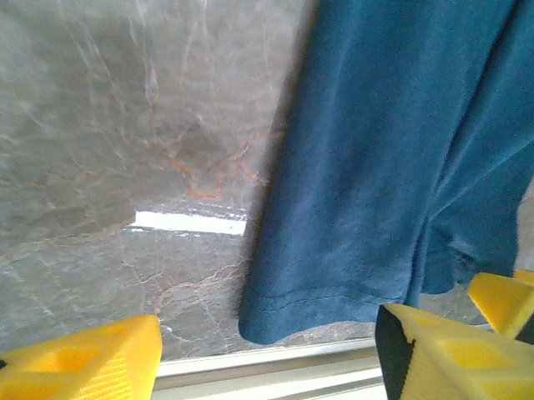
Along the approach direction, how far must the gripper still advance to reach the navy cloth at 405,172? Counting only the direction the gripper points, the navy cloth at 405,172 is ahead of the jaw tips by 0.079 m.
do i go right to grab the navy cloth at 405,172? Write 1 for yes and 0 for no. 1
